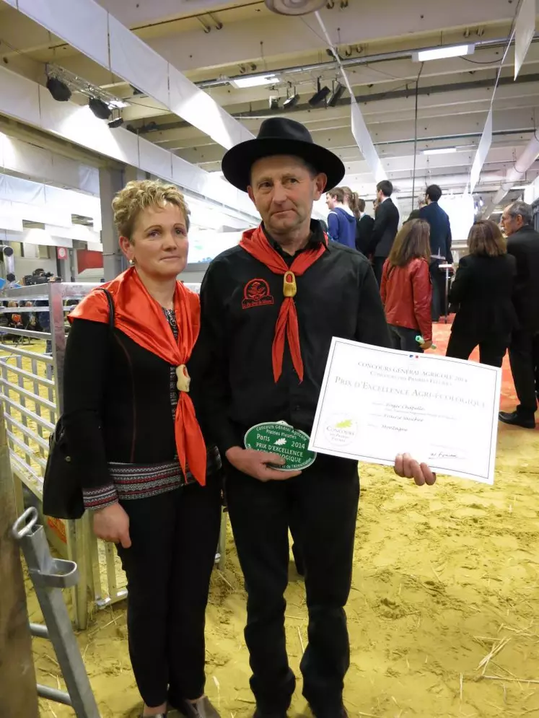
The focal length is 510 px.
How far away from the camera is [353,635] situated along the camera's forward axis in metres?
1.98

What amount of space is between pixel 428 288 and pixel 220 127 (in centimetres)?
443

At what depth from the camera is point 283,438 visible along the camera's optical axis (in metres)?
1.25

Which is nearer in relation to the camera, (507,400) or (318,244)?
(318,244)

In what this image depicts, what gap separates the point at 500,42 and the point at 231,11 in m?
3.09

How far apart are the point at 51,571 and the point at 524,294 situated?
4.08 metres

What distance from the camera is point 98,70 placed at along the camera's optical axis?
6555 millimetres

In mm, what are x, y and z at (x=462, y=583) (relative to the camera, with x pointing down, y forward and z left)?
(1016, 2293, -875)

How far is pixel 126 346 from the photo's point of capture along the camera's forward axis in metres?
1.26

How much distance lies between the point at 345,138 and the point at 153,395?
9.56 m

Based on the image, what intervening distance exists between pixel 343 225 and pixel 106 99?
414 cm

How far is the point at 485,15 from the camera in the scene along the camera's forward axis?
192 inches

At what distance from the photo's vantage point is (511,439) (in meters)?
4.12

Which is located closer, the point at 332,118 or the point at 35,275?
the point at 332,118

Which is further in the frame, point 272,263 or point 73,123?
point 73,123

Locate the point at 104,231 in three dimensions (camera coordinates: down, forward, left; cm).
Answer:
(-239, 948, 308)

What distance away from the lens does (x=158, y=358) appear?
4.20 ft

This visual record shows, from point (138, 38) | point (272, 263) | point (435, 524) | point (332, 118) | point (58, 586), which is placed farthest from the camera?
point (332, 118)

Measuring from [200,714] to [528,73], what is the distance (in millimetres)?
8546

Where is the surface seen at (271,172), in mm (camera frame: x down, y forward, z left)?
(-472, 1278, -5)

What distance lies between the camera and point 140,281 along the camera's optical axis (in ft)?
4.42

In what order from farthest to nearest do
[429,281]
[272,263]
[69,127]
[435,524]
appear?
[69,127] > [429,281] > [435,524] > [272,263]

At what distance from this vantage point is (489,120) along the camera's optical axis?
6.91 m
